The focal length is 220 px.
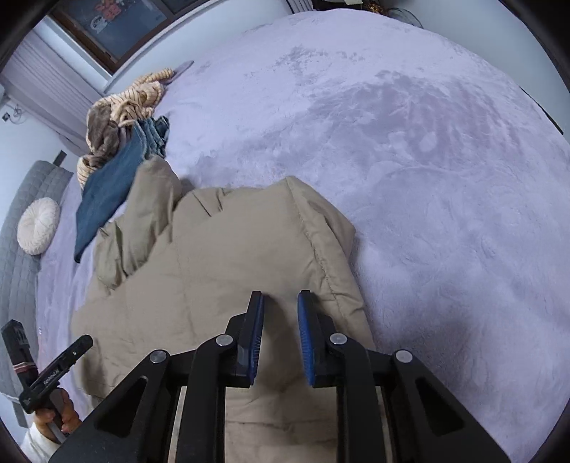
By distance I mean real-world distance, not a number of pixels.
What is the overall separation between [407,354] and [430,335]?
0.083m

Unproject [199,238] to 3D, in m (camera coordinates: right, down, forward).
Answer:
(-0.068, -0.004, 0.179)

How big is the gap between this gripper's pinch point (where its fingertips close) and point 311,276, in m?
0.025

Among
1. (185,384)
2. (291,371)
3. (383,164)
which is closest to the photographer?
(185,384)

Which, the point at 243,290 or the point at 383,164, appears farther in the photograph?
the point at 383,164

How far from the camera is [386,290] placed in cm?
14.4

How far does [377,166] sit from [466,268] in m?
0.121

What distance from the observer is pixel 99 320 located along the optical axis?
0.235 metres

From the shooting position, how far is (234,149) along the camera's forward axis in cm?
26.3

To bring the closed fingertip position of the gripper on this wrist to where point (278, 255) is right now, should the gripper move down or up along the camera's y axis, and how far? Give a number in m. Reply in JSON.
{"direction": "up", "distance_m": 0.029}

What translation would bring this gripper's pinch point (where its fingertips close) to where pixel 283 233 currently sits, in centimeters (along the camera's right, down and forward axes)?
(0.2, -4.3, 1.2)

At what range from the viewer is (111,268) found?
0.800ft

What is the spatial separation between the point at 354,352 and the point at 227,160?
0.256 metres

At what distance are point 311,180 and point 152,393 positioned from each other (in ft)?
0.666

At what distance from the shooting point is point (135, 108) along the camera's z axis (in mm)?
561

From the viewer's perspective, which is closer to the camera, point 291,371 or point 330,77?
point 291,371

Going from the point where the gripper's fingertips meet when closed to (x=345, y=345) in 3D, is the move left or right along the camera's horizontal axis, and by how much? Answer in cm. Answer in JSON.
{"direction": "right", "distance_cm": 2.4}

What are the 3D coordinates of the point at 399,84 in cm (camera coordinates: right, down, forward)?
(16.0, -21.0, 20.0)

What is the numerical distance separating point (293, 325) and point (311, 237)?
5.5 cm

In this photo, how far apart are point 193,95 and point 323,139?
20.44 inches

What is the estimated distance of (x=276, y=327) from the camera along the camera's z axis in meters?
0.125

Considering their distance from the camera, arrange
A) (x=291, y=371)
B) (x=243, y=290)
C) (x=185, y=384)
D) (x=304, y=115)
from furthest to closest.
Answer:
(x=304, y=115) > (x=243, y=290) > (x=291, y=371) > (x=185, y=384)

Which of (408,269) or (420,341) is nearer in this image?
(420,341)

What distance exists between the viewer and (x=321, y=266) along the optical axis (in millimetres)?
132

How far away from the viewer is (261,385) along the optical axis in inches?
4.56

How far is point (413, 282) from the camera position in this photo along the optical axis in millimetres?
137

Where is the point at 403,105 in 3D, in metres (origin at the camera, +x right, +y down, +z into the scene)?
(0.146, -0.161, 0.189)
